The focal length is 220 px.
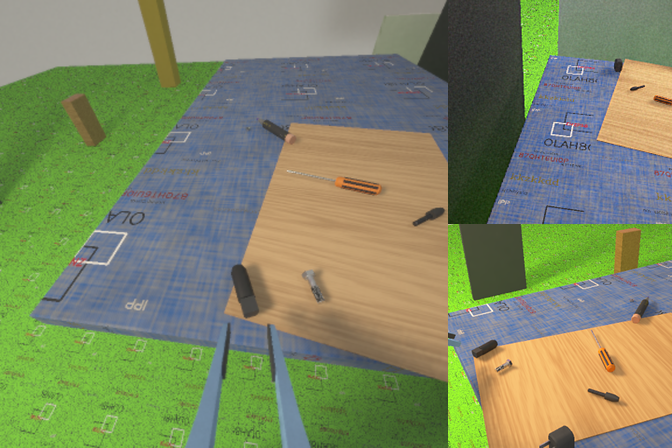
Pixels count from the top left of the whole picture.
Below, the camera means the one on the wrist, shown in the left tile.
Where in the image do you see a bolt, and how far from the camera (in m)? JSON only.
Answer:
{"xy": [313, 286], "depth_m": 0.209}

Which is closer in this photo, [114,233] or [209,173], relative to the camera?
[114,233]

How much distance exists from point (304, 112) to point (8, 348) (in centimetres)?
128.9

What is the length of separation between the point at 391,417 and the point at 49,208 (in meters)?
1.893

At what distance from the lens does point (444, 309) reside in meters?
0.189

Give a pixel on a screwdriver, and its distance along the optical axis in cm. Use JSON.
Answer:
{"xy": [350, 185], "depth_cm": 30.3}

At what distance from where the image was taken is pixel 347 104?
0.538 meters

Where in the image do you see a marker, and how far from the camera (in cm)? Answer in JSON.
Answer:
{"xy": [278, 131], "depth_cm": 43.1}

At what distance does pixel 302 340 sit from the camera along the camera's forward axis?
188 mm

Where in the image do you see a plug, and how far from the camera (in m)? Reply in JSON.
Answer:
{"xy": [244, 291], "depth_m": 0.206}

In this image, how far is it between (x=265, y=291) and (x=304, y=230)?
0.098 m

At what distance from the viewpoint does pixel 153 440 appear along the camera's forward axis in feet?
2.085

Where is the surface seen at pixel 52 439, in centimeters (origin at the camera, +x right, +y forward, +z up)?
(-49.9, 66.9, -62.8)

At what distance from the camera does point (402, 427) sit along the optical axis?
0.579 m

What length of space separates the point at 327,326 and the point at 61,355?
1003mm

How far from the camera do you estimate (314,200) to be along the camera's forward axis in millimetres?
306

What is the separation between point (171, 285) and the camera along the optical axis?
0.788 ft

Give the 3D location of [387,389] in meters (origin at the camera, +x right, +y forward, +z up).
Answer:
(0.510, 0.637, -0.511)

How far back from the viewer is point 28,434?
2.242 feet

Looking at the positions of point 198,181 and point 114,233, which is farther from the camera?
point 198,181
